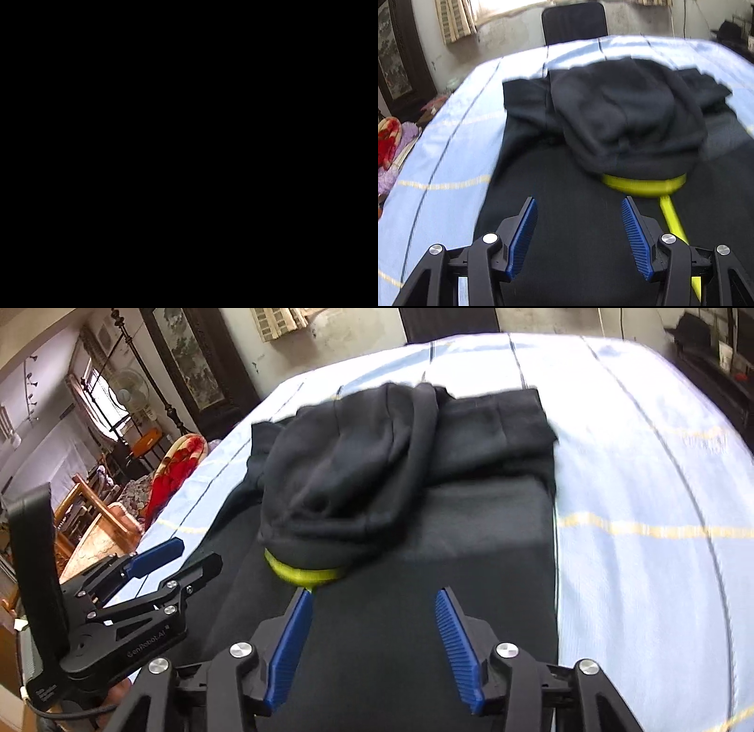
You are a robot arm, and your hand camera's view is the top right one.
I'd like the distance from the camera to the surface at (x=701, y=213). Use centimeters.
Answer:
13.6 centimeters
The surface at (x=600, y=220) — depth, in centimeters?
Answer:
15.2 centimeters
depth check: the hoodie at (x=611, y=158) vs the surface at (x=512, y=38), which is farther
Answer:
the surface at (x=512, y=38)
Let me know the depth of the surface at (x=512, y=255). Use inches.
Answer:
2.8 inches
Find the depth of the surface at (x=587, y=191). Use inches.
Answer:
6.9 inches
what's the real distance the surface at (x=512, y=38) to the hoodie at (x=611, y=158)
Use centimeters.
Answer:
134.0 centimeters
